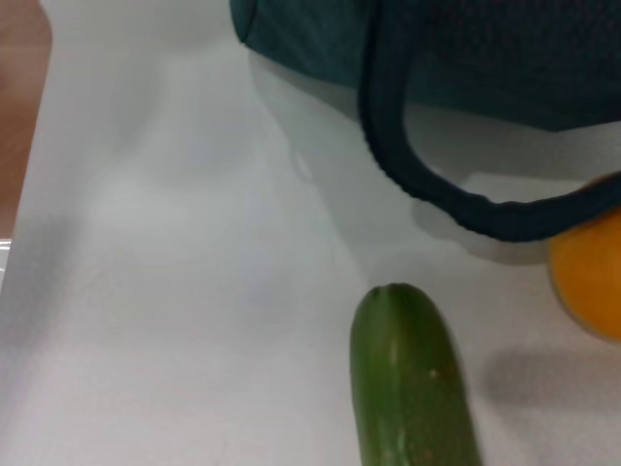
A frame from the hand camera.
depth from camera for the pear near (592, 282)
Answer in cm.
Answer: Close to 22 cm.
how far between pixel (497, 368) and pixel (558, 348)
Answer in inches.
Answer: 1 in or so.
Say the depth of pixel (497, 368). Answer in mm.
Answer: I'd say 249 mm.
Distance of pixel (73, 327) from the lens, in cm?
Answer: Pixel (73, 327) sits about 25 cm away.
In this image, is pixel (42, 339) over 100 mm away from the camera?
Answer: Yes
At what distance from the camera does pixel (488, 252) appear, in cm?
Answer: Around 27 cm.
